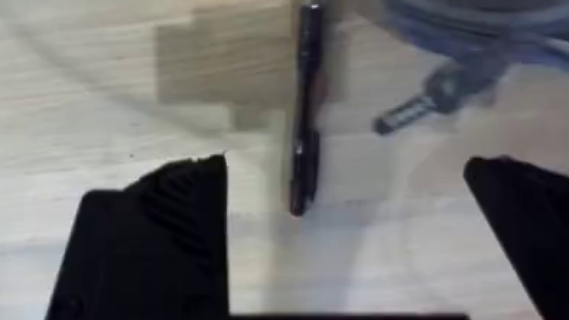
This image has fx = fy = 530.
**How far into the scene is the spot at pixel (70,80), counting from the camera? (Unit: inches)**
10.9

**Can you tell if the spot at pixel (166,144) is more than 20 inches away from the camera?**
No.

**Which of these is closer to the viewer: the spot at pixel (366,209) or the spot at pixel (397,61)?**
spot at pixel (397,61)

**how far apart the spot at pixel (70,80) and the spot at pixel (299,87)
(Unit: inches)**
5.0

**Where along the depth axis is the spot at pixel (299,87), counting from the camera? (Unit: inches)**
11.4

